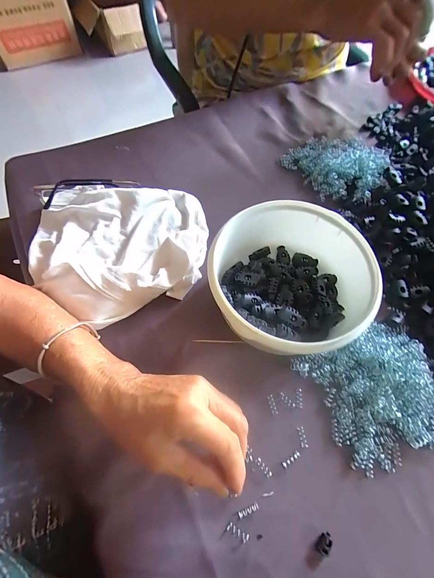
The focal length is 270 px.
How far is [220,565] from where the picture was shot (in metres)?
0.219

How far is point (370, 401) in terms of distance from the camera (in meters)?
0.264

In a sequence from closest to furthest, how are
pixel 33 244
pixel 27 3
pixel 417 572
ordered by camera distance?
1. pixel 417 572
2. pixel 33 244
3. pixel 27 3

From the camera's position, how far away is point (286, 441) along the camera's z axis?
0.850 feet

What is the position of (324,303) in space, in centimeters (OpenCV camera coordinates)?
(11.8, 1.5, 29.4)

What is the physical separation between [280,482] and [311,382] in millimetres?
96

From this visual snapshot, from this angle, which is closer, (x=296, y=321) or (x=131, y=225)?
(x=296, y=321)

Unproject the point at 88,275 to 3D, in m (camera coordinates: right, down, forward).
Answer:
(-0.140, -0.014, 0.292)

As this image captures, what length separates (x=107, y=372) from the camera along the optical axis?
222mm

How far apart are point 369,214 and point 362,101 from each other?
12.18 inches

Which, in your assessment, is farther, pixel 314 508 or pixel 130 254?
pixel 130 254

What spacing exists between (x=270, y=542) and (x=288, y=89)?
64.0 centimetres

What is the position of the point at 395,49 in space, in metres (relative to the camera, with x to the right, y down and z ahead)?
(0.217, -0.291, 0.325)

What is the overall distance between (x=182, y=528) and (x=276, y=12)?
0.600 metres

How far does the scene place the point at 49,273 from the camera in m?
0.293

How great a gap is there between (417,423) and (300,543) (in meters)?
0.153

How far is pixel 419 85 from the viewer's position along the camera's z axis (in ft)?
1.597

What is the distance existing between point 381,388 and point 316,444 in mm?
85

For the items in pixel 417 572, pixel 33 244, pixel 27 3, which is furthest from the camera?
pixel 27 3

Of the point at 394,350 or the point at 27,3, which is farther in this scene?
the point at 27,3

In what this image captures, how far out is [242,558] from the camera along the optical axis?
0.223 m

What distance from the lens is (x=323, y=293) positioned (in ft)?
0.976

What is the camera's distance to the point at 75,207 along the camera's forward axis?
0.338m
